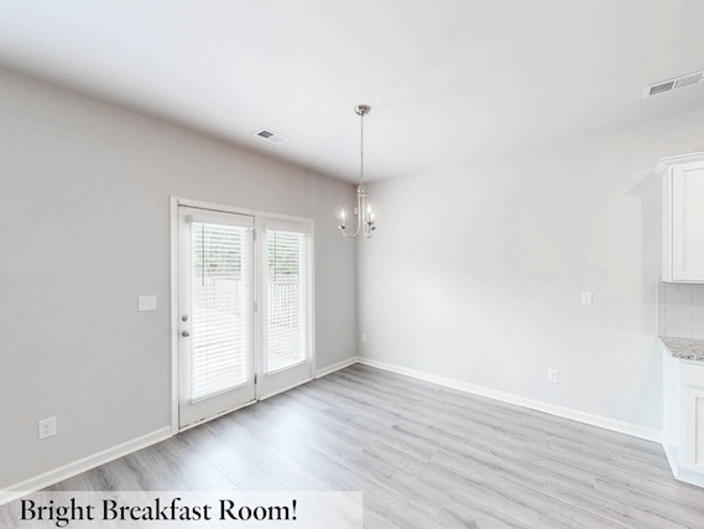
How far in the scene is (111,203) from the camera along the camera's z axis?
258 centimetres

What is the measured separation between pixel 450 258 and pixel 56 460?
13.6 feet

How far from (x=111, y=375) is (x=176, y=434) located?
81cm

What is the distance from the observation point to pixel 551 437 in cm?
291

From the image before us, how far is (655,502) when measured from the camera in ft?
6.94

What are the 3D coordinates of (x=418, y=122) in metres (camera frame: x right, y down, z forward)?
(0.61, -1.30, 2.93)

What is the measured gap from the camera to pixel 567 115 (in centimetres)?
278

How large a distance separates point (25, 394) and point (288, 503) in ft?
6.37

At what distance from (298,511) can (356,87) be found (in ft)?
9.59

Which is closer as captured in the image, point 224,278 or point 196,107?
point 196,107

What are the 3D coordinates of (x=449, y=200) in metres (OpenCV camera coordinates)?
(1.26, -0.83, 4.13)

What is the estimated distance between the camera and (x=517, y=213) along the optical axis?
3.61 meters

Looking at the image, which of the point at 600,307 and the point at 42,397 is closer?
the point at 42,397

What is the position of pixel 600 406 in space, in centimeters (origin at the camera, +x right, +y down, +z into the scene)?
(241, 138, 312)

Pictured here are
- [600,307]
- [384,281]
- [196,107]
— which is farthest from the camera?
[384,281]

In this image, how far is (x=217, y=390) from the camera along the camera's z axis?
3246 millimetres

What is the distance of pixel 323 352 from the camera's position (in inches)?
178

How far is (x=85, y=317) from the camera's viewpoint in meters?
2.45

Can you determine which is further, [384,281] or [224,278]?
[384,281]

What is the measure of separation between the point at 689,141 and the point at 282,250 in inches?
158

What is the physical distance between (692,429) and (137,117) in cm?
487

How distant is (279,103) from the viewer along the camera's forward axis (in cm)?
259

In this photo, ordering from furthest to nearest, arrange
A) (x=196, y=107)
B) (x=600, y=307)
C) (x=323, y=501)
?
(x=600, y=307) → (x=196, y=107) → (x=323, y=501)
